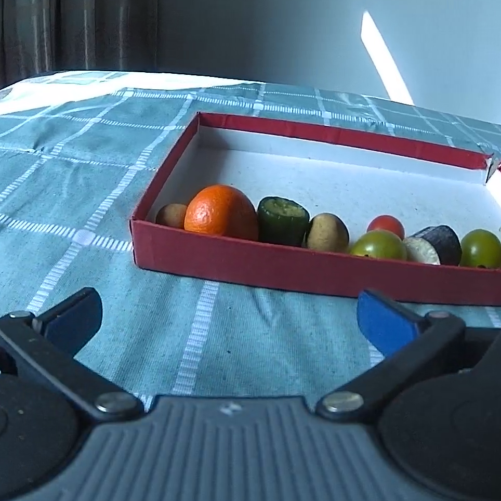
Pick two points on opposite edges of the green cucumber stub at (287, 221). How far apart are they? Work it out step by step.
Actual span: about 3.0 cm
Opposite edges: (257, 217), (308, 225)
Apparent span = sqrt((308 - 257)^2 + (225 - 217)^2) = 52 px
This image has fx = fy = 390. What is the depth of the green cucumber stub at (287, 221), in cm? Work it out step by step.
Depth = focal length * actual span / apparent span = 390 * 3.0 / 52 = 22.5 cm
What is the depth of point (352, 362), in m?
0.166
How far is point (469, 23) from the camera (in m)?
0.848
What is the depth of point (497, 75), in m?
0.866
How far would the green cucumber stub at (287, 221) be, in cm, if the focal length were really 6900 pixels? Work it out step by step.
Depth = focal length * actual span / apparent span = 6900 * 3.0 / 52 = 398.1 cm
